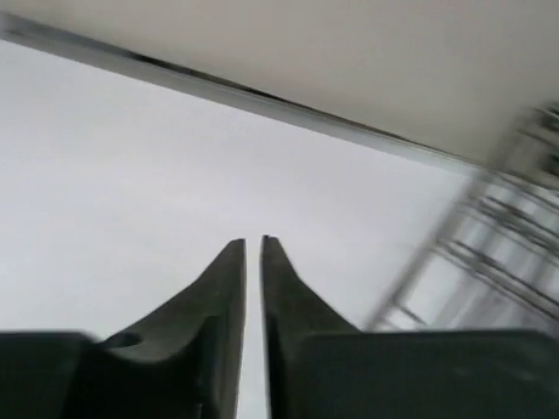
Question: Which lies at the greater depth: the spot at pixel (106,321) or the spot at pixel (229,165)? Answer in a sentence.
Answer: Between the spot at pixel (106,321) and the spot at pixel (229,165), the object deeper in the scene is the spot at pixel (229,165).

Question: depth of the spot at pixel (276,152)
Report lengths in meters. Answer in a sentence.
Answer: From the lens, the spot at pixel (276,152) is about 0.591 meters away.

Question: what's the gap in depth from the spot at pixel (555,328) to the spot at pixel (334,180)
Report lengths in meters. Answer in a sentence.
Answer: Measured from the camera, the spot at pixel (334,180) sits behind the spot at pixel (555,328) by 0.108 meters.

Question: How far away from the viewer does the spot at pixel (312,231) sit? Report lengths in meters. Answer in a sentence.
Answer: Relative to the camera, the spot at pixel (312,231) sits at a depth of 0.519 meters.

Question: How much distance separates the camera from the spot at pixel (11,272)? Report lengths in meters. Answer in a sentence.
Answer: In camera coordinates, the spot at pixel (11,272) has a depth of 0.466 meters.

